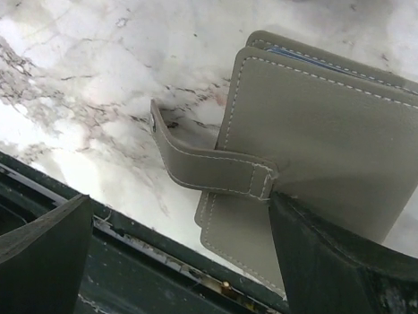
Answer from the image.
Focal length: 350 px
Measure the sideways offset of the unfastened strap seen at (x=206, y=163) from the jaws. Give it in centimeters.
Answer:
1.1cm to the right.
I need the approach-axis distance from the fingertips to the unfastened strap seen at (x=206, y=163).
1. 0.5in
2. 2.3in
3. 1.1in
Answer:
1
